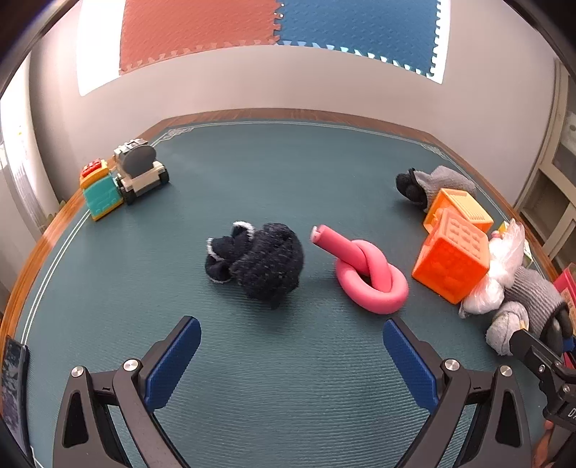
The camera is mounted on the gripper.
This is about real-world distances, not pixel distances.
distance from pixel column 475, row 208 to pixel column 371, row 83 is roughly sixty-three centimetres
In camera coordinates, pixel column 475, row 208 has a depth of seventeen centimetres.
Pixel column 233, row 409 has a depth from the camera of ten centimetres.
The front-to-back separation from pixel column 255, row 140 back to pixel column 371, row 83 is seventeen centimetres.
